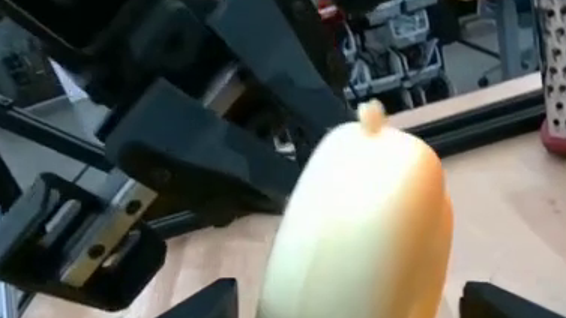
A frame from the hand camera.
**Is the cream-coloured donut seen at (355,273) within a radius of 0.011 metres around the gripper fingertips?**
no

